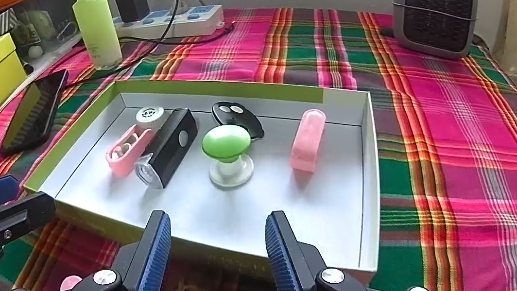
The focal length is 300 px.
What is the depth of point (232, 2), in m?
0.574
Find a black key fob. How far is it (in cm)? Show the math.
Position in the image: (234, 116)
Edge pixels: (212, 106), (262, 128)
Apparent size = sqrt((262 - 212)^2 + (128 - 106)^2) = 55 px
Real size: about 4.5 cm
Depth = focal length * real size / apparent size = 300 * 4.5 / 55 = 24.5 cm
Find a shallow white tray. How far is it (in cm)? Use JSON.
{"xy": [371, 208], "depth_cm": 15.2}
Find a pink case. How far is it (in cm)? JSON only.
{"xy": [307, 142], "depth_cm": 19.9}
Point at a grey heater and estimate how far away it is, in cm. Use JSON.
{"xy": [436, 4], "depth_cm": 25.8}
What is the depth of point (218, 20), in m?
0.449
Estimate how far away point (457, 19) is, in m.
0.252
